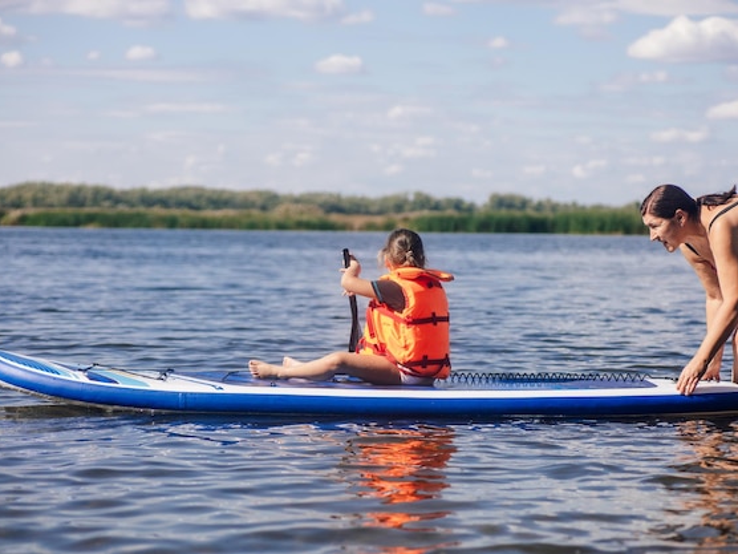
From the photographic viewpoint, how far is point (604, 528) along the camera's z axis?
4578 millimetres

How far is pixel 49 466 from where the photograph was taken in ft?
18.2

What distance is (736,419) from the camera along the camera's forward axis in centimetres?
681

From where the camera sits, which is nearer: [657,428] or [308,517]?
[308,517]

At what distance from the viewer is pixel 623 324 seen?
43.6ft

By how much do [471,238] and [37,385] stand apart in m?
45.4

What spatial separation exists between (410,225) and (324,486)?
4236 cm

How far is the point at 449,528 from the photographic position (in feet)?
15.0

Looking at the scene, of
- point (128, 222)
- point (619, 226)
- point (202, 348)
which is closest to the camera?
point (202, 348)

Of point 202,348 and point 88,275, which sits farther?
point 88,275

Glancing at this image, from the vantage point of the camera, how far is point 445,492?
511cm

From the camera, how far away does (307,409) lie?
6695 mm

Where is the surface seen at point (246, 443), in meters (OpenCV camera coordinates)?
(-0.66, 0.89, 6.11)

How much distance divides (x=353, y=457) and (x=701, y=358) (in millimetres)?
1939

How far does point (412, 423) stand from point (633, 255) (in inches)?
1114

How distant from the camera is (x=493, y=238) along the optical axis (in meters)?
51.8

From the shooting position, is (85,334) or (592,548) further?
(85,334)

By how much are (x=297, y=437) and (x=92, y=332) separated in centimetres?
617

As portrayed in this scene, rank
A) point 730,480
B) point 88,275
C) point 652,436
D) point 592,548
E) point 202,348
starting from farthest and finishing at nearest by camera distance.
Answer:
point 88,275 → point 202,348 → point 652,436 → point 730,480 → point 592,548

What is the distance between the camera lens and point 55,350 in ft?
34.3

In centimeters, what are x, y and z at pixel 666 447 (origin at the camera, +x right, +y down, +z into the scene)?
(160, 91, 610)

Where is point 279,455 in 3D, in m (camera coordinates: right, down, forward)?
(-0.46, 0.91, 5.84)

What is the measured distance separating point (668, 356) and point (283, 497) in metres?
6.25
